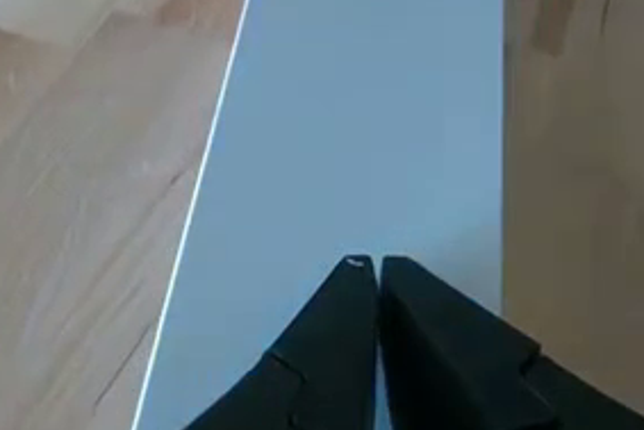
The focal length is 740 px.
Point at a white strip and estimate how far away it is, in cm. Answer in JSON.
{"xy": [351, 164], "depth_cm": 12.6}
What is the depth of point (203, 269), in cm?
11.5
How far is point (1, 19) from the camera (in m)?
0.23
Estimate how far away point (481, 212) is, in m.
0.12
